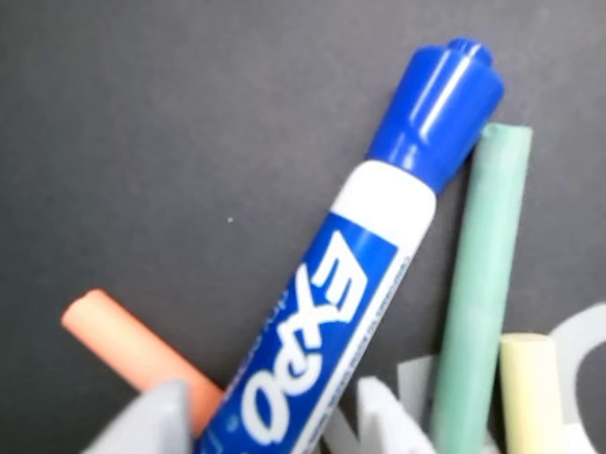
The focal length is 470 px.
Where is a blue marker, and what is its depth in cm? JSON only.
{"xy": [365, 282], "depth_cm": 7.5}
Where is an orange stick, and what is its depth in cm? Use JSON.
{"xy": [128, 343], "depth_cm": 9.4}
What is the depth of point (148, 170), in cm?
10.4
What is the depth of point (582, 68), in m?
0.092
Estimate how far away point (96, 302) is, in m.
0.097
